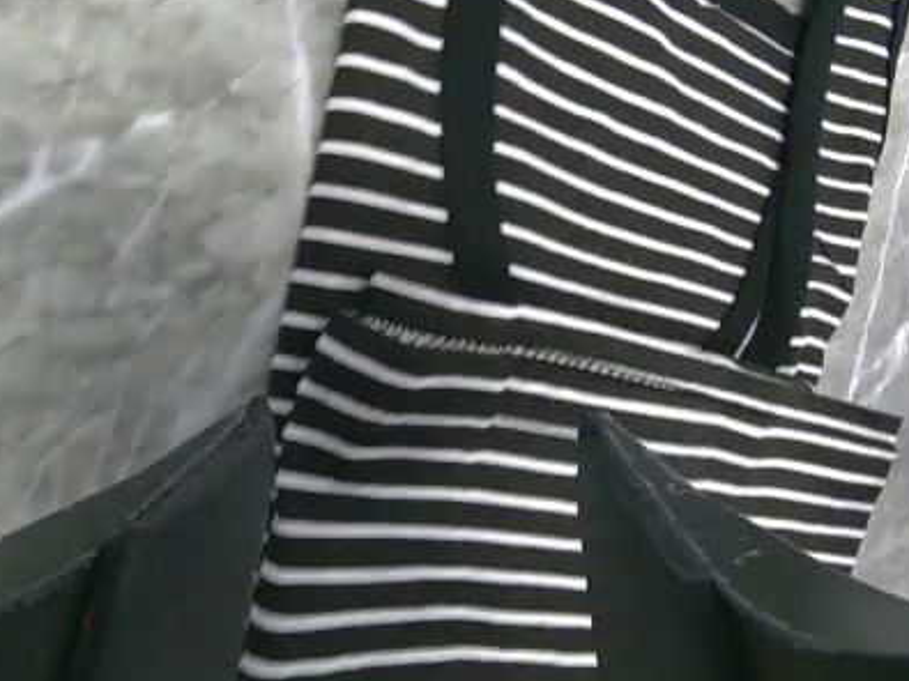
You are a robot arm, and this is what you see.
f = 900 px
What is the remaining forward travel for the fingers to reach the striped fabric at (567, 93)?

about 11.9 cm

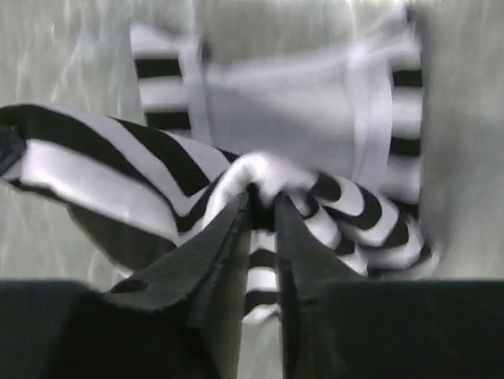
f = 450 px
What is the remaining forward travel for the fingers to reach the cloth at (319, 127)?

about 10.6 cm

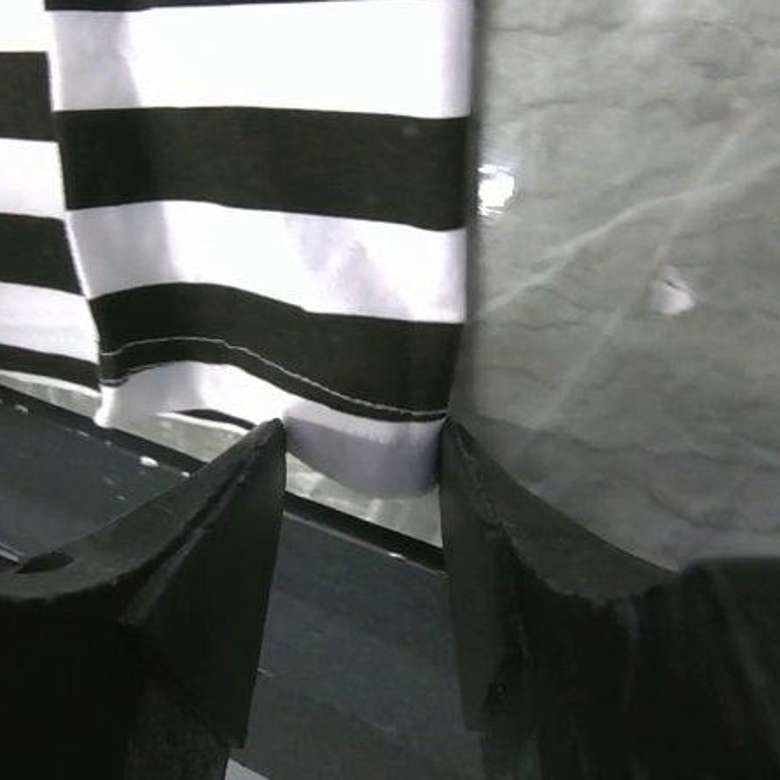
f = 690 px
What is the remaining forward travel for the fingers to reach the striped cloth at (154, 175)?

about 4.7 cm

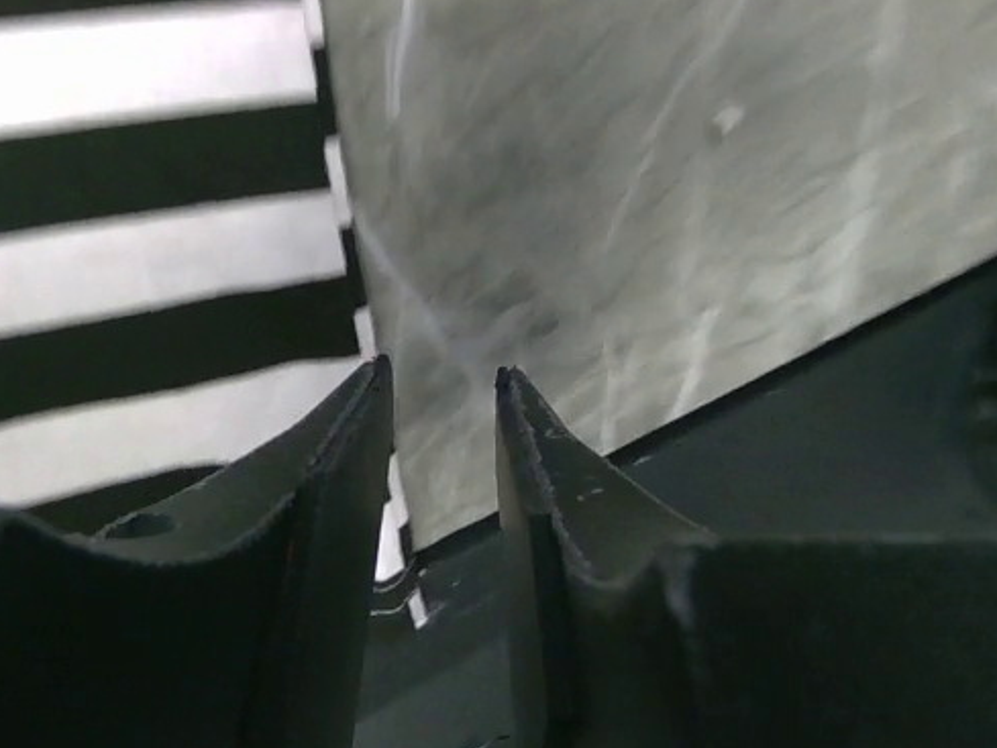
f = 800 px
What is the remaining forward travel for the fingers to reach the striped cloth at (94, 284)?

about 2.1 cm

